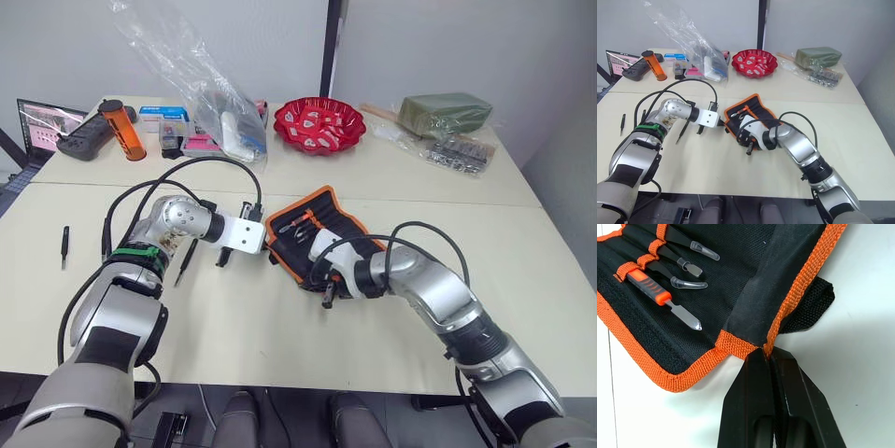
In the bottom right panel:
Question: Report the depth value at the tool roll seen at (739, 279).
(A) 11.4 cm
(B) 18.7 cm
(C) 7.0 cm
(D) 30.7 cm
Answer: (A)

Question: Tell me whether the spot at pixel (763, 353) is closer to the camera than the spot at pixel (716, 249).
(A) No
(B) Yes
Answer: (B)

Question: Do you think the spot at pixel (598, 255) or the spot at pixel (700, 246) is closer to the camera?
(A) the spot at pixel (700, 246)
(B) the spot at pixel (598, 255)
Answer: (A)

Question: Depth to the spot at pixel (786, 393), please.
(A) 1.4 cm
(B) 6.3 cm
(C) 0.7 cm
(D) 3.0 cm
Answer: (B)

